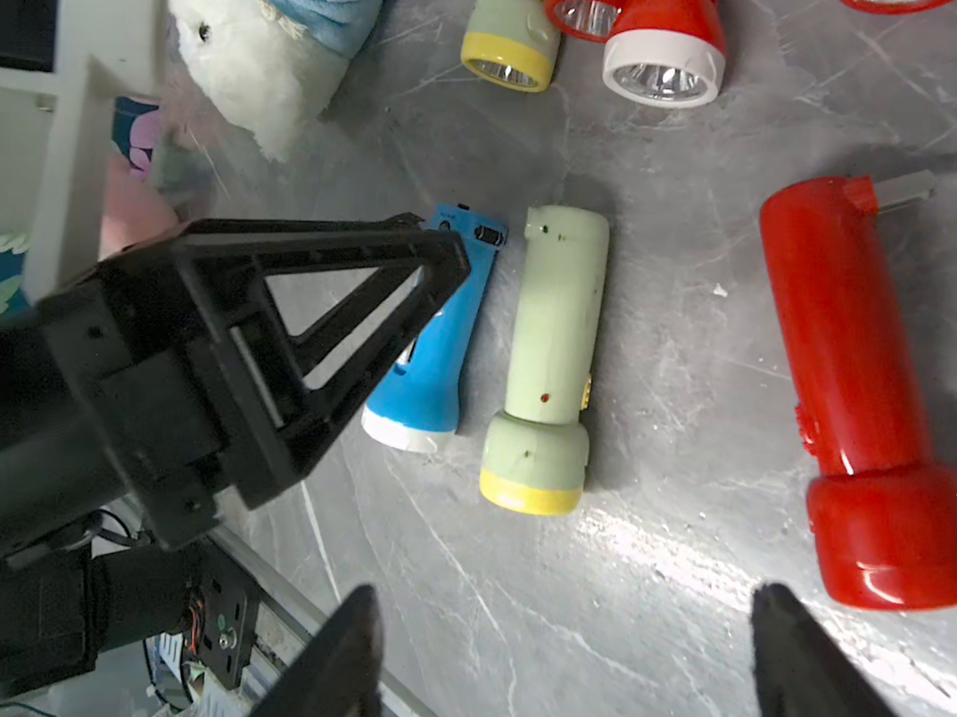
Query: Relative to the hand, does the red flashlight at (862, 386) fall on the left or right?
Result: right
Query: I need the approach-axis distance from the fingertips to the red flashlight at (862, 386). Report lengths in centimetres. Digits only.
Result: 8
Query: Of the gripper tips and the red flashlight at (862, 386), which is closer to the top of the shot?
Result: the red flashlight at (862, 386)
